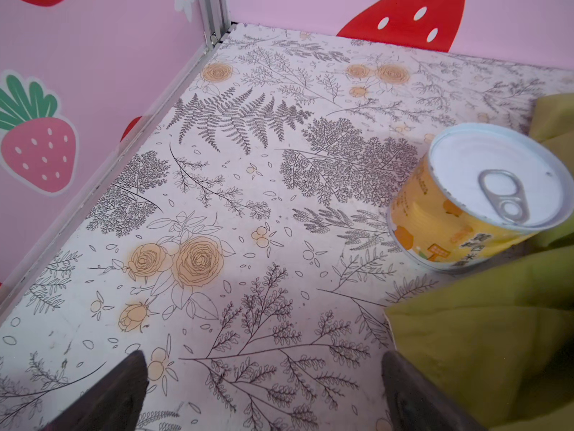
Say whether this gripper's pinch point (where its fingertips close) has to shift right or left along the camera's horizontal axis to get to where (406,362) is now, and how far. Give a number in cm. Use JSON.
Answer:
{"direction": "right", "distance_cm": 5.0}

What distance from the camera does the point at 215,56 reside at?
1.071ft

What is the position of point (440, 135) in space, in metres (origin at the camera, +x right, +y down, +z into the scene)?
(0.097, -0.047, 0.166)

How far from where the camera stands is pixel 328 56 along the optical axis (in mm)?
331

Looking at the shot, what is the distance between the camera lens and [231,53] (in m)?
0.33

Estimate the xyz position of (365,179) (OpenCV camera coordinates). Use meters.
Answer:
(0.070, -0.029, 0.226)

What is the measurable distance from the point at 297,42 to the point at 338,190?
9.53 inches

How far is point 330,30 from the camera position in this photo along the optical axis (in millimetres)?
390

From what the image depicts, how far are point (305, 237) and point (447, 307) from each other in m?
0.10

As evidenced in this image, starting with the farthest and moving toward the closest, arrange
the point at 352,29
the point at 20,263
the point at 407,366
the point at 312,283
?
the point at 352,29 > the point at 20,263 > the point at 312,283 > the point at 407,366

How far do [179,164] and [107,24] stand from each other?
0.17 m

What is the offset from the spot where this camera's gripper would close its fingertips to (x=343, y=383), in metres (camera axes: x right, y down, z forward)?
(0.043, 0.041, 0.055)

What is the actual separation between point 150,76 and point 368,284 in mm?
348

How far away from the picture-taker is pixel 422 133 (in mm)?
260

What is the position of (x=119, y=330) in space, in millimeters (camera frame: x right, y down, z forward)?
(-115, 74, 152)

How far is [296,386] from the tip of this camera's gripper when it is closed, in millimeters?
69

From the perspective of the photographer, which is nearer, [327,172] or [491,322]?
[491,322]

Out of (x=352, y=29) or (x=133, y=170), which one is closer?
(x=133, y=170)

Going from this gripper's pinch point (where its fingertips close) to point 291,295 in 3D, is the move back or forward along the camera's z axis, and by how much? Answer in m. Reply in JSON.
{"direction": "forward", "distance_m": 0.080}

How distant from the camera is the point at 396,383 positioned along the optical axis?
84 mm

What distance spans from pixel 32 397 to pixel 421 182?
27.4cm

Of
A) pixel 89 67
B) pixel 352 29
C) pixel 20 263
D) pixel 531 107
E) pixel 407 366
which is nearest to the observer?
pixel 407 366

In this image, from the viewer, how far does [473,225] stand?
14.2 centimetres

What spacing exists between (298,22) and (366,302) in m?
0.41

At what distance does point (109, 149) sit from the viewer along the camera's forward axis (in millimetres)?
272

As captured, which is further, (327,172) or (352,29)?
(352,29)

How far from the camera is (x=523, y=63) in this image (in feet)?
1.07
